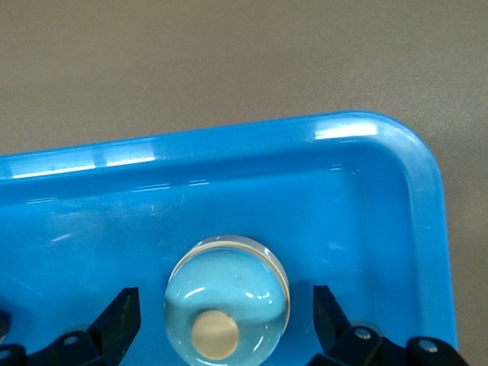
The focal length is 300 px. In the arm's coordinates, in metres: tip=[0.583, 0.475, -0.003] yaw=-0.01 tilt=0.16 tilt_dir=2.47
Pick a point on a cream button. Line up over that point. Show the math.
Cream button: at (214, 331)
Going straight down, the gripper lands at: (226, 291)
Gap right in the image ≈ 0.004 m
Gap up in the image ≈ 0.002 m
Image right, in the arm's axes = (cos(yaw), sin(yaw)) = (cos(-0.01), sin(-0.01)) = (1.000, -0.010)
Image up, in the arm's axes = (-sin(yaw), cos(yaw)) = (0.010, 1.000)
Move = gap right × image right + gap up × image up = 0.004 × (1.000, -0.010) + 0.002 × (0.010, 1.000) = (0.004, 0.002) m
Goal = tip + move = (0.583, 0.475) + (0.004, 0.002) = (0.587, 0.477) m
Length of the move = √(0.004² + 0.002²) = 0.004 m
Lined up to begin with (within 0.02 m)? 0.004 < 0.02, so yes
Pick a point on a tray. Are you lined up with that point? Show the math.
Tray: at (338, 191)
Going straight down, the gripper lands at: (226, 291)
Gap right in the image ≈ 0.060 m
Gap up in the image ≈ 0.056 m
Image right, in the arm's axes = (cos(yaw), sin(yaw)) = (cos(-0.01), sin(-0.01)) = (1.000, -0.010)
Image up, in the arm's axes = (-sin(yaw), cos(yaw)) = (0.010, 1.000)
Move = gap right × image right + gap up × image up = 0.060 × (1.000, -0.010) + 0.056 × (0.010, 1.000) = (0.061, 0.055) m
Goal = tip + move = (0.583, 0.475) + (0.061, 0.055) = (0.644, 0.530) m
Length of the move = √(0.061² + 0.055²) = 0.082 m
Lined up (within 0.02 m)? 0.082 ≥ 0.02, so no
